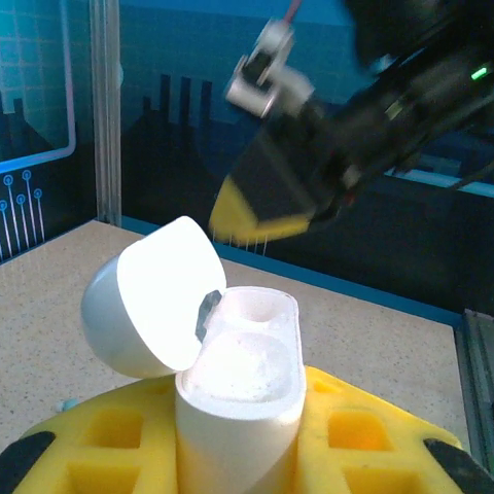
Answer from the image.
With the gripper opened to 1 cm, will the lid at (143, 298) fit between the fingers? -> No
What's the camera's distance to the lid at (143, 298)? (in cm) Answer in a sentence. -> The camera sees the lid at (143, 298) at a depth of 6 cm.
